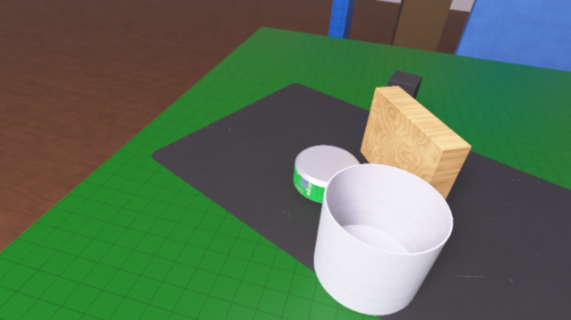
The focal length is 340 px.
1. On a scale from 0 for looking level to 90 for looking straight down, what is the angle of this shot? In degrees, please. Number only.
38
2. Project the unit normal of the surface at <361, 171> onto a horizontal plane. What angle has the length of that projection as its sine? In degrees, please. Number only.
90
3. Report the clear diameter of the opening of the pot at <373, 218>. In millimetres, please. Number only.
107
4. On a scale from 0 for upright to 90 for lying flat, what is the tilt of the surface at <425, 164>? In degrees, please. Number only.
0
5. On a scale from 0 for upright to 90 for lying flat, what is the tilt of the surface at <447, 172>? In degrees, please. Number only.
0
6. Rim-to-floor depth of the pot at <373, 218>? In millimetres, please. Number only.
89
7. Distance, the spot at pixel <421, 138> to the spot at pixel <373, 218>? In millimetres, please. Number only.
104
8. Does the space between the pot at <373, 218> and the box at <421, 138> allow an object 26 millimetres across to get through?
Yes.
